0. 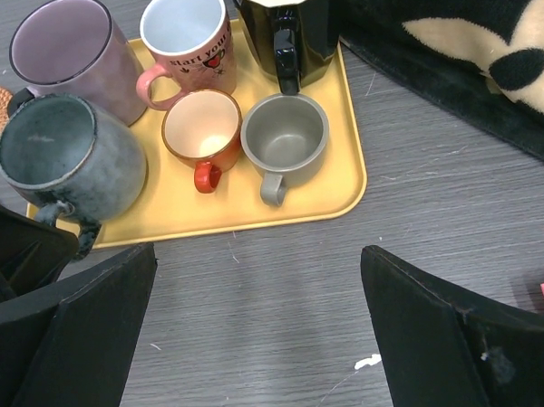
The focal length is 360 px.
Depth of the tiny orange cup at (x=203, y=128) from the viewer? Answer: 31.4cm
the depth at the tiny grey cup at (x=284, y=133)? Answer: 31.2cm
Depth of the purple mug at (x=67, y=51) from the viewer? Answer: 32.1cm
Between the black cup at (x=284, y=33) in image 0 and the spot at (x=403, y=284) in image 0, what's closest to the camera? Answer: the spot at (x=403, y=284) in image 0
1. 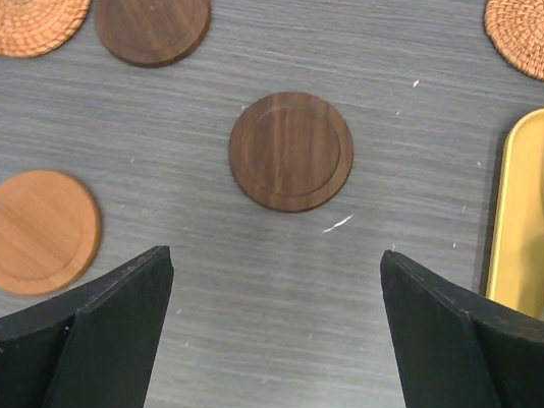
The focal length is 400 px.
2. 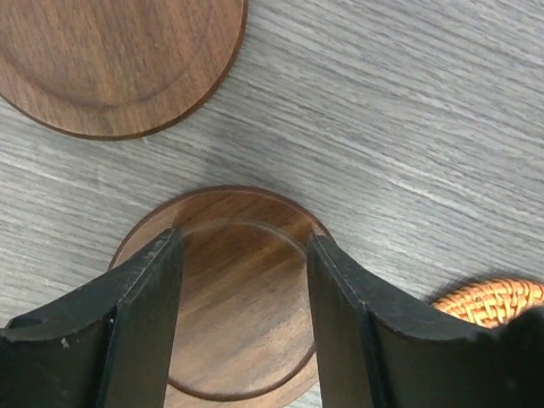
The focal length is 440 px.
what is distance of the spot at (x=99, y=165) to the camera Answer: 14.7cm
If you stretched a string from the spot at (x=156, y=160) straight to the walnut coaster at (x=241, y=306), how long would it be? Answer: 6.0cm
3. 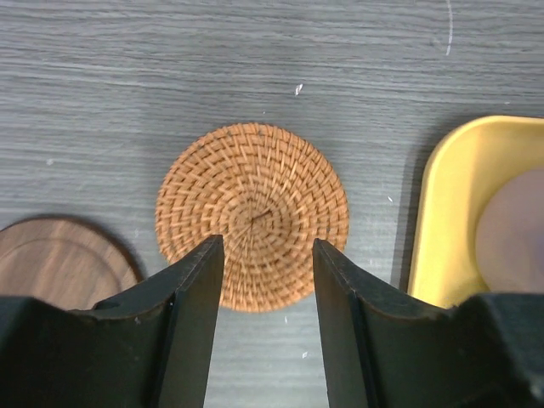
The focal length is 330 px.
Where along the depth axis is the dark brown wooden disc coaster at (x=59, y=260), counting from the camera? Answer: 16.9cm
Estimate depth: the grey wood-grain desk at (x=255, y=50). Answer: 16.5cm
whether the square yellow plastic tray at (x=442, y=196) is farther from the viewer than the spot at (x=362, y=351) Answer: yes
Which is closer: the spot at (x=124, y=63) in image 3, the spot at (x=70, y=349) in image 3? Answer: the spot at (x=70, y=349) in image 3
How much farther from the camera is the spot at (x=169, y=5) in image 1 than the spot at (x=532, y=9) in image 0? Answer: 9.0cm
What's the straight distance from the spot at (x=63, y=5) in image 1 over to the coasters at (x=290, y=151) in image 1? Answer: 21.4cm
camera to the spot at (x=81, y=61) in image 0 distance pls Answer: 33.1cm
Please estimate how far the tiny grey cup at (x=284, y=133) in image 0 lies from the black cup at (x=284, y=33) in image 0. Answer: 9.0cm
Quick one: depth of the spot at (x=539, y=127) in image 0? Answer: 28.2cm
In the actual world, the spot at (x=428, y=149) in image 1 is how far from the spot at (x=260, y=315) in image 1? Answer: 17.0cm
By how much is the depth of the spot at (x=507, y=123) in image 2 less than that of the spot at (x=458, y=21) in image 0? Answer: 7.9cm
